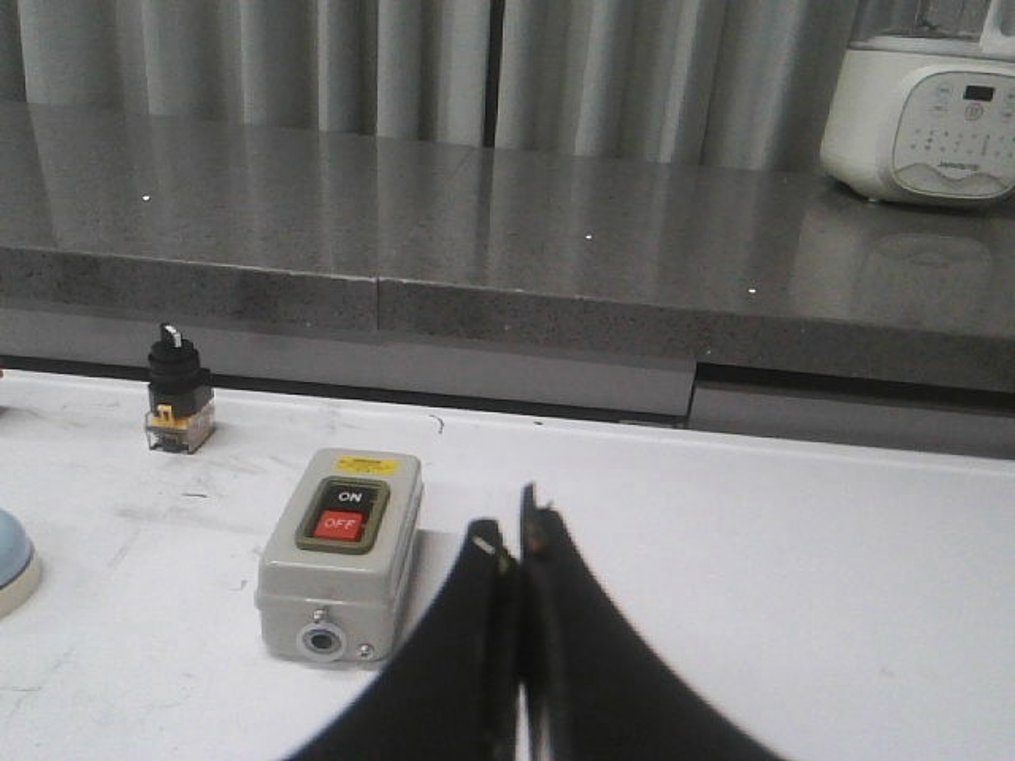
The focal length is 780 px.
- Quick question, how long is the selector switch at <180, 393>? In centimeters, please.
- 7.4 centimeters end to end.
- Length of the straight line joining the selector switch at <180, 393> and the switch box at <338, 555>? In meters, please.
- Around 0.197 meters, point to point.
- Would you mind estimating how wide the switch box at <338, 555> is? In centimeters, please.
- Close to 6.7 centimeters.
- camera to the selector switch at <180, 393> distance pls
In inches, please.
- Looks like 18.4 inches.
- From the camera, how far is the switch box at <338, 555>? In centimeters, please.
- Looks like 32.5 centimeters.
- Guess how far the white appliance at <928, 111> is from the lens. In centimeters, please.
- The white appliance at <928, 111> sits about 79.8 centimeters away.
